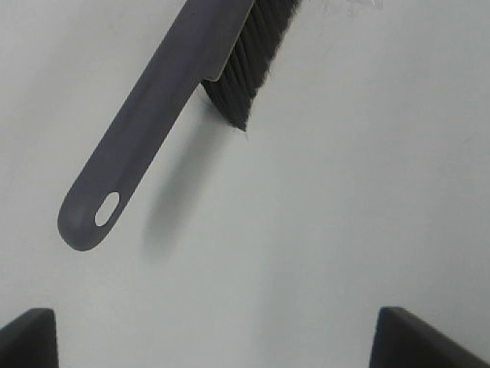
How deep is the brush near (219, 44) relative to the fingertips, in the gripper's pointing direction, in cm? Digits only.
23.8

